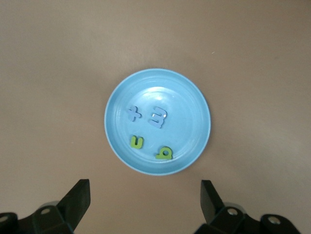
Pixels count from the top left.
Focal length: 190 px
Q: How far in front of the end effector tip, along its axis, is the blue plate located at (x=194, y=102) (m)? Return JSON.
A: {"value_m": 0.191}
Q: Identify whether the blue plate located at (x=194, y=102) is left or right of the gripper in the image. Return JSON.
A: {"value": "right"}
